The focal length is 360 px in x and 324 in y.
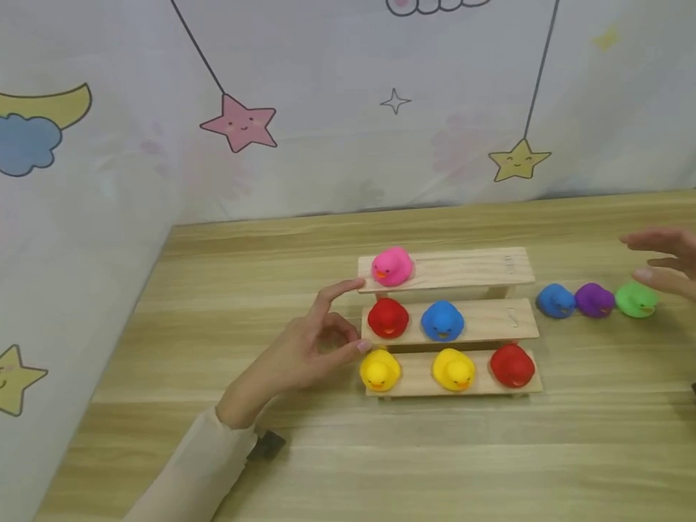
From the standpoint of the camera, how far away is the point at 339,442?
42.0 cm

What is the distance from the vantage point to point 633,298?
16.89 inches

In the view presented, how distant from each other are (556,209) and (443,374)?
1.234 feet

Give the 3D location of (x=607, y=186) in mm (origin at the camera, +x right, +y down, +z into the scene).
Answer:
(427, -136, 554)

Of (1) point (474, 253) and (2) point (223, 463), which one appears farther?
(1) point (474, 253)

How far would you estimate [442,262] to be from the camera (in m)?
0.415

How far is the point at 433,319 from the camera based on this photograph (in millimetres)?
378

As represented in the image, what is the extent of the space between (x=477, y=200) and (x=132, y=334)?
61.0 centimetres

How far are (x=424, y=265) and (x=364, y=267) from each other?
0.071 metres

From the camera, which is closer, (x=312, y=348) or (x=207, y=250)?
(x=312, y=348)

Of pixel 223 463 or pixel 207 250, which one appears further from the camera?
pixel 207 250

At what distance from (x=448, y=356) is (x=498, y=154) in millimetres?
343

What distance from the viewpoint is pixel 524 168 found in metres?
0.530

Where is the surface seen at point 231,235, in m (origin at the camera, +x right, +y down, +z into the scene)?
(-0.207, -0.051, 0.654)

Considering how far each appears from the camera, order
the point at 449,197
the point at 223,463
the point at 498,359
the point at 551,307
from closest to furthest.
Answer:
the point at 223,463 → the point at 498,359 → the point at 551,307 → the point at 449,197

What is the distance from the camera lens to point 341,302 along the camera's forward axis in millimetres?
543

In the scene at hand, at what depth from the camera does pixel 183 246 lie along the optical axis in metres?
0.657

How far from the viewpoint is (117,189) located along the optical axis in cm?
58.6

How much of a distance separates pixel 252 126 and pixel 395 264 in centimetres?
31.5

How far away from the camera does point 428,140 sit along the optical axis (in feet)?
1.744

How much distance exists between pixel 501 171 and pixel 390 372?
1.246 ft

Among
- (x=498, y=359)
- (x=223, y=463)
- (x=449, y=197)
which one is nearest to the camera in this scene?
(x=223, y=463)

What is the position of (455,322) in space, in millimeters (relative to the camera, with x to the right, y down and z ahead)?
(115, 72, 369)
